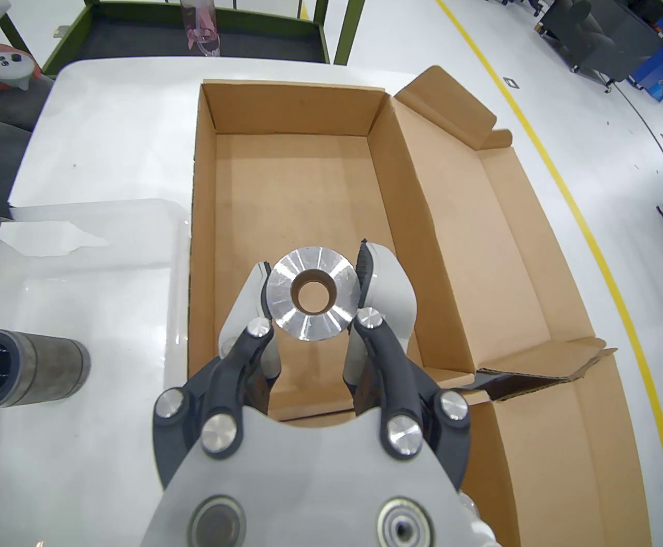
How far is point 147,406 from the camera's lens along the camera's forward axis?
205 mm

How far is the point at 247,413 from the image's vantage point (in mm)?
62

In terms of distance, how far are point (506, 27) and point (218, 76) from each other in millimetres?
3276

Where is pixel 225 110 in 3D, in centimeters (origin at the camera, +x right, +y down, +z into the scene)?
(-11.7, -17.7, 28.1)

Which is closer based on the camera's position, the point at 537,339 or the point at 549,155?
the point at 537,339

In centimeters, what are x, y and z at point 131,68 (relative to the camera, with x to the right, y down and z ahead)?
(-27.8, -28.0, 32.9)

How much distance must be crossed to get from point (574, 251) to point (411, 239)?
1.554 metres

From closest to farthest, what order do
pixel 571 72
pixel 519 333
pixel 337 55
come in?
pixel 519 333
pixel 337 55
pixel 571 72

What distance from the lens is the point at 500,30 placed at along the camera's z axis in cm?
205.7

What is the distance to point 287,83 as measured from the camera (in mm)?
267

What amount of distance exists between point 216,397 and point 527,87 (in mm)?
2681

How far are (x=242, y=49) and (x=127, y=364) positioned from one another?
0.801m

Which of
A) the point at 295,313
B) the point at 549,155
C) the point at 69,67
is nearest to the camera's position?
the point at 295,313

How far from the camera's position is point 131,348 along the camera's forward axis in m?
0.218

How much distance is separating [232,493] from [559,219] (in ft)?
5.972

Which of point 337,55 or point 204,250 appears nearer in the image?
point 204,250

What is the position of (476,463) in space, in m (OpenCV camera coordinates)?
(0.128, 0.171, 0.196)

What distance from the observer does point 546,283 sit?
32.0 centimetres

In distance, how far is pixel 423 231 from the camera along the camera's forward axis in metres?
0.246

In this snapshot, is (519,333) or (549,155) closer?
(519,333)

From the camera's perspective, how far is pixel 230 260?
0.257m

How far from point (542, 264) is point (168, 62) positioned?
0.611 meters

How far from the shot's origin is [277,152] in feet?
1.026
